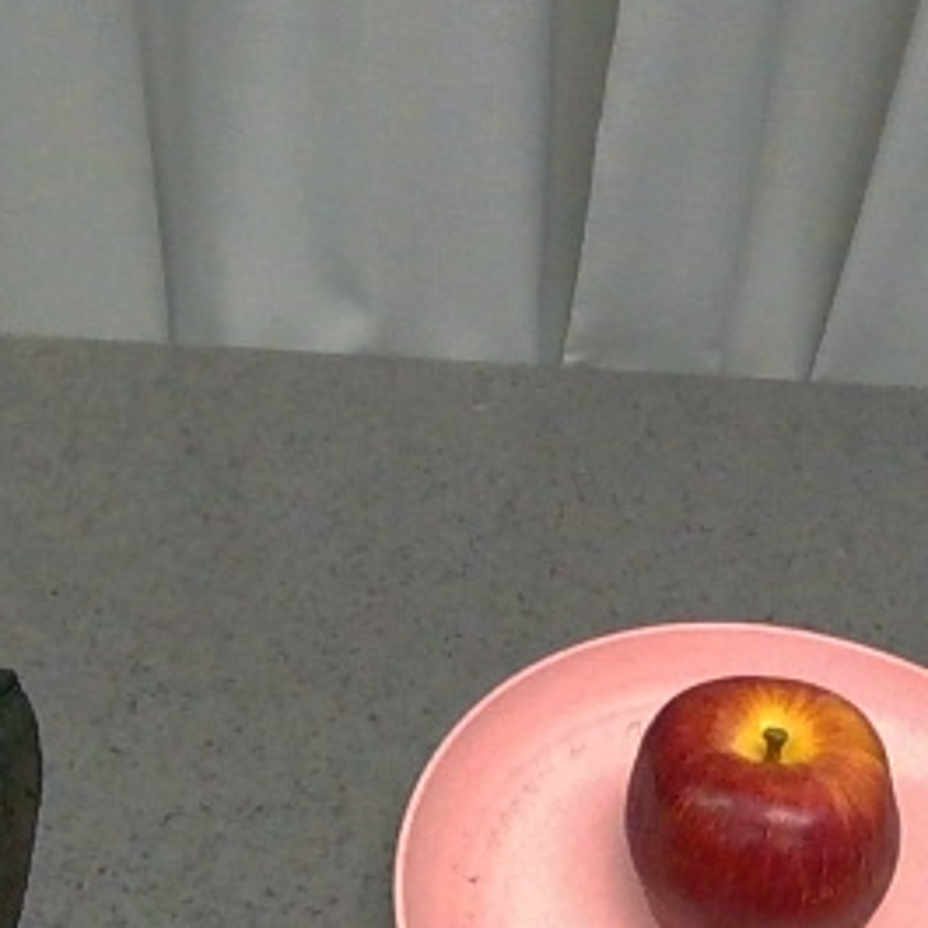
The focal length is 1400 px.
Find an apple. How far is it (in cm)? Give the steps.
Pixel: (765, 810)
Edge pixels: (625, 829), (898, 829)
Size in the image = 898 - 625 = 273 px
Actual size: about 7.3 cm
Depth = focal length * actual size / size in the image = 1400 * 7.3 / 273 = 37.4 cm
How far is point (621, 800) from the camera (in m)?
0.450
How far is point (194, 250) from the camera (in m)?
0.693
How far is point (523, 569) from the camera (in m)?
0.566
